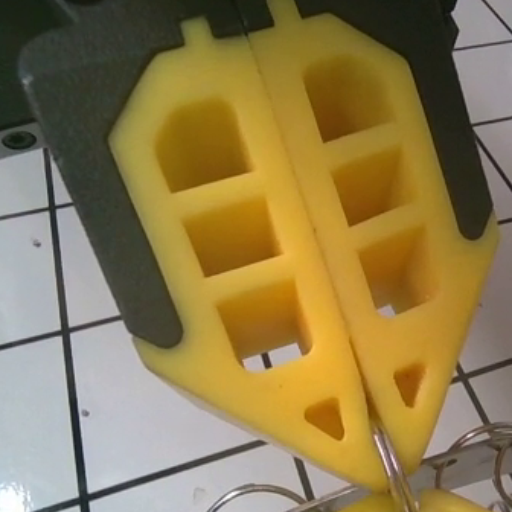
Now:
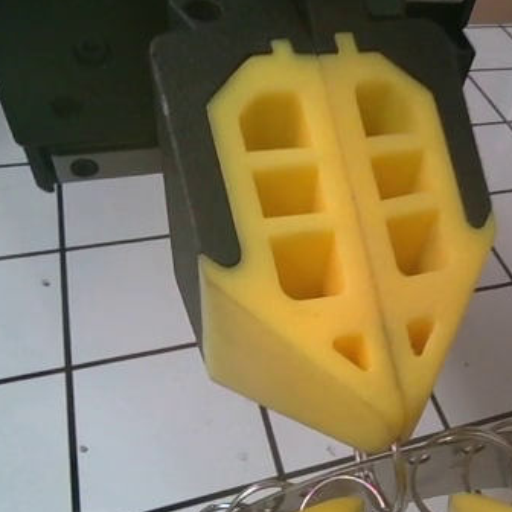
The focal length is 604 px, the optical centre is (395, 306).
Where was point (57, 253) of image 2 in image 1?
[46, 212]
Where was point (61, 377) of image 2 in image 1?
[58, 340]
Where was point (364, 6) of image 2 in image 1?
moved
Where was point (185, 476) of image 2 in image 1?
[190, 435]
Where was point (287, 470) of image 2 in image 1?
hidden
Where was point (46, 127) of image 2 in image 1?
moved
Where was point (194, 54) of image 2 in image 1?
moved
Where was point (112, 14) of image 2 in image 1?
moved
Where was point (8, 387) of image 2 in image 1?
[5, 354]
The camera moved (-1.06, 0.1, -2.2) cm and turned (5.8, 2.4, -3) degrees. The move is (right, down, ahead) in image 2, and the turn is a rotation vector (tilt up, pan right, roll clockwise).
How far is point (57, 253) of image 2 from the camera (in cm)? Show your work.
Same point in image 1: (46, 212)
Lens distortion: small
Without the rotation = (46, 212) rotated by (-5.8, -2.4, 3) degrees = (20, 253)
Shift in x = 20 - 57 = -37 px
Pixels from centre = 20 - 395 = -375 px
Depth = (focal length * move right - pixels from centre * move ahead) / shift = (604 * (-1.06) - (-375) * (-2.2)) / (-37) = (-640.24 - 825) / (-37) = -1465.24 / (-37) = 39.6 cm
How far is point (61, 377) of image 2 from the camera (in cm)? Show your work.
Same point in image 1: (58, 340)
Lens distortion: small
Without the rotation = (58, 340) rotated by (-5.8, -2.4, 3) degrees = (18, 384)
Shift in x = 18 - 61 = -43 px
Pixels from centre = 18 - 395 = -377 px
Depth = (focal length * move right - pixels from centre * move ahead) / shift = (604 * (-1.06) - (-377) * (-2.2)) / (-43) = (-640.24 - 829.4) / (-43) = -1469.64 / (-43) = 34.2 cm
